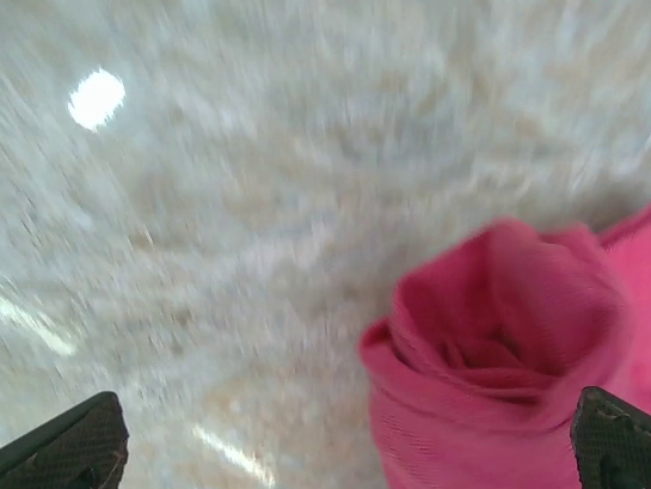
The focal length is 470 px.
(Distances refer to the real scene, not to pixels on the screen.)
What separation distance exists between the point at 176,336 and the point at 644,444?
16.2 centimetres

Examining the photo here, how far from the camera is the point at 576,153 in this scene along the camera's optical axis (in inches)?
9.33

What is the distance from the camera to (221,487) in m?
0.197

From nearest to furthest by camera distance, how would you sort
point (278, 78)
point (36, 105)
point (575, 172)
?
point (36, 105) < point (278, 78) < point (575, 172)

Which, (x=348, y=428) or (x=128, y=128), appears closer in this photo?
(x=128, y=128)

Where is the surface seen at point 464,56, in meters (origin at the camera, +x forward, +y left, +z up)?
(0.217, -0.065, 0.087)

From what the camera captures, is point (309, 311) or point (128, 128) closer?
point (128, 128)

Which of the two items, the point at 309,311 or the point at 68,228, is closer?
the point at 68,228

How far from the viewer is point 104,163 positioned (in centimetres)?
17.9

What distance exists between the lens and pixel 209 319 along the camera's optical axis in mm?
192

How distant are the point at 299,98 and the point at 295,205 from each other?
0.044 m

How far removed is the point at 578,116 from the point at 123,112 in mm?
215

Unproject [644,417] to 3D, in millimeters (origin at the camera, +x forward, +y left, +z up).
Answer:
(74, -53, -29)

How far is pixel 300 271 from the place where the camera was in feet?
0.661

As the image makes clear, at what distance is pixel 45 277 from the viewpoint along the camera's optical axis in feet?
0.576

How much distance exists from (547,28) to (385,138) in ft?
0.343

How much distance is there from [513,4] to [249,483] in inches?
9.92

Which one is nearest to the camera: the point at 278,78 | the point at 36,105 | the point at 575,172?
the point at 36,105

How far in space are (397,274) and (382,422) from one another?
0.213 feet

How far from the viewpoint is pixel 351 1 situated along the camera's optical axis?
0.660 feet

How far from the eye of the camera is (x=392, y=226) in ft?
0.695

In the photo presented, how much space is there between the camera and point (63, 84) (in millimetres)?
174

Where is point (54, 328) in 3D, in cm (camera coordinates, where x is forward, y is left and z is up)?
(17.7, 10.2, -3.1)
